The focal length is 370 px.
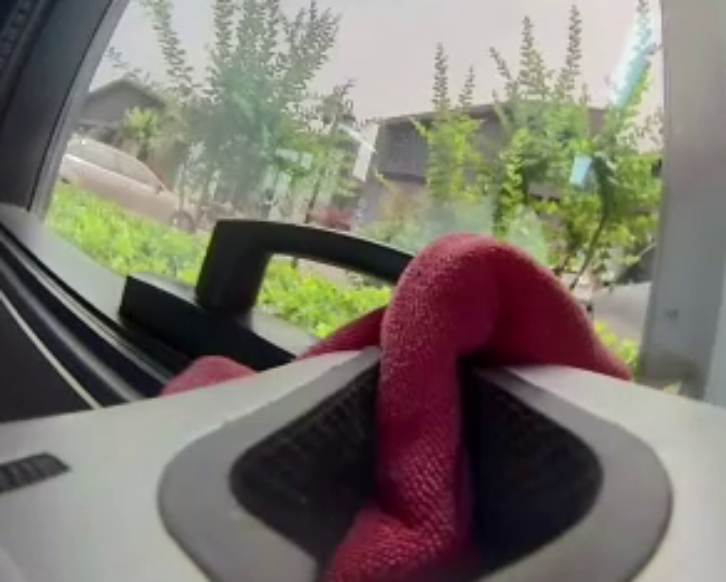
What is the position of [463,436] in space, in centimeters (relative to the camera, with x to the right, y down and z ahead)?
(2.6, 4.0, 10.0)

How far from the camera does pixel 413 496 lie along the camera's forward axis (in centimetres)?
9.6

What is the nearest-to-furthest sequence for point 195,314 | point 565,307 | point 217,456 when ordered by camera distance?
point 217,456 → point 565,307 → point 195,314

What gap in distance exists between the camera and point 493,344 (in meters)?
0.101

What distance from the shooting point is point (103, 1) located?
0.932ft

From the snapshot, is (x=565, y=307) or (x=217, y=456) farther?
(x=565, y=307)

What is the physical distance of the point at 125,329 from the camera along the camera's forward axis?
0.168 metres

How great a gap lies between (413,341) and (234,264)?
0.092 m

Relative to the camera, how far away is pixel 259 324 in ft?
0.511

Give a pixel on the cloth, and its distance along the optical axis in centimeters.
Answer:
[411, 478], 9.6 centimeters

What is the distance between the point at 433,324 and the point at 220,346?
0.095 metres

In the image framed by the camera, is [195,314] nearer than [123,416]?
No

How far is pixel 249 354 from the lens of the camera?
0.488ft

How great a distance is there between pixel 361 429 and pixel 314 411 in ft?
0.068

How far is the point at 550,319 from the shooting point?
0.324ft

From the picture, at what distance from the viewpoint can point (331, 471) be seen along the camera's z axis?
0.300 feet

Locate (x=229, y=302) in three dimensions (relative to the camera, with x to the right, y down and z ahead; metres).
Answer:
(-0.056, 0.006, 0.161)

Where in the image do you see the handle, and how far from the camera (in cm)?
[232,264], 15.8 cm

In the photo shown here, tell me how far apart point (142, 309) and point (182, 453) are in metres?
0.131
